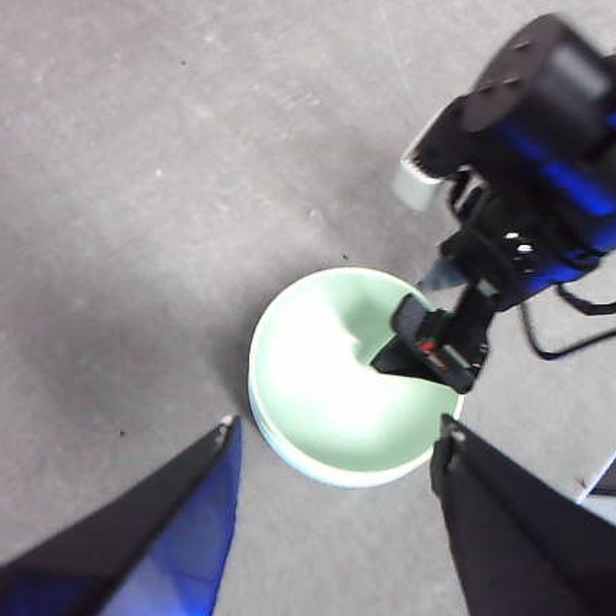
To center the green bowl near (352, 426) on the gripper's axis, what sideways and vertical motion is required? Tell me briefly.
You'd move 9 millimeters right and 167 millimeters down.
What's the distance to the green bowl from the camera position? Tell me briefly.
That's 457 millimeters.
